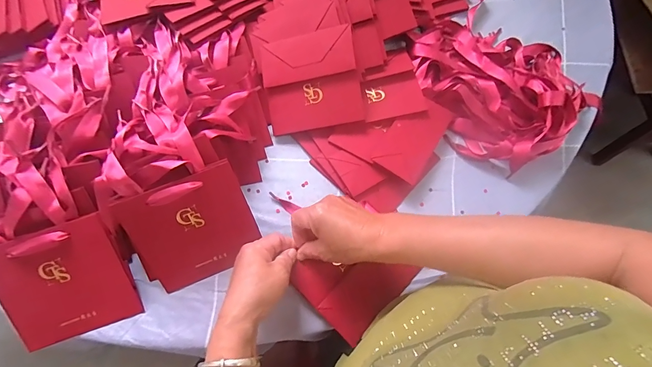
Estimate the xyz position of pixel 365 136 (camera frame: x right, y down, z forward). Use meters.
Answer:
(0.059, -0.071, 0.499)

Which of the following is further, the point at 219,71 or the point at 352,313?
the point at 219,71

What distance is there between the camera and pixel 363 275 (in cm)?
44.5

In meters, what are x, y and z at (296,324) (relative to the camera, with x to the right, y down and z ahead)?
(-0.038, 0.180, 0.430)

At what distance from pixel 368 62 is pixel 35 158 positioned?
464mm

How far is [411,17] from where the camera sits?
53.6 cm

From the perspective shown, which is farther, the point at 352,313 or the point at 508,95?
the point at 508,95

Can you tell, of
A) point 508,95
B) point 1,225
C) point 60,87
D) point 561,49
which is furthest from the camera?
point 561,49

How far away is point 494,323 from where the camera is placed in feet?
0.688

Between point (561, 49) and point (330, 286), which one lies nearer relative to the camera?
point (330, 286)

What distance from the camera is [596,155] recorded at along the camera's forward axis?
1.633 metres

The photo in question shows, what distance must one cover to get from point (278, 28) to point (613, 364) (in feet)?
1.759

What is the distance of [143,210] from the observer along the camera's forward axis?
39.2cm

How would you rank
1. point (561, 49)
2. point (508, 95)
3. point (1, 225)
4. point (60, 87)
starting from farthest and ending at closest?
1. point (561, 49)
2. point (508, 95)
3. point (60, 87)
4. point (1, 225)

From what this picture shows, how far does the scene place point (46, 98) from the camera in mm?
439

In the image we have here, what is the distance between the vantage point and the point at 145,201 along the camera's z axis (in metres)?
0.389

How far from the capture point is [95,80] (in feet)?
1.508

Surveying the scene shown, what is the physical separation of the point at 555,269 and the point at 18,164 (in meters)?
0.573

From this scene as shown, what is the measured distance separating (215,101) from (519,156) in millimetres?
427

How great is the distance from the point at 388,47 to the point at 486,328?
500 millimetres

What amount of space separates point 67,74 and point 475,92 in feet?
1.917

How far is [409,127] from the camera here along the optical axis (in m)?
0.496

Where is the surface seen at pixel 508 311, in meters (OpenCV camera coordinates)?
(0.114, 0.080, 0.209)
